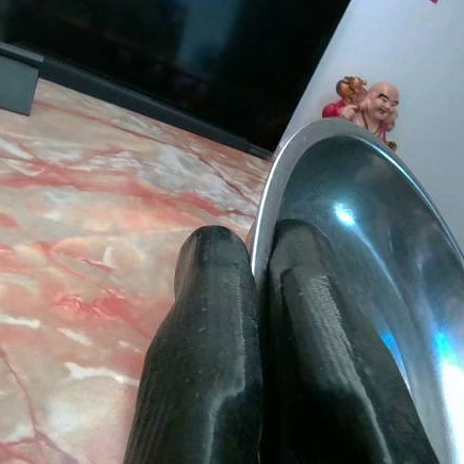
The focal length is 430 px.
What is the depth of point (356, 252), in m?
0.190
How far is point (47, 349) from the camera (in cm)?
26.7
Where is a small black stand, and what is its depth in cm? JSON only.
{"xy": [12, 68], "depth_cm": 57.8}
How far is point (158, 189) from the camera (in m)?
0.559
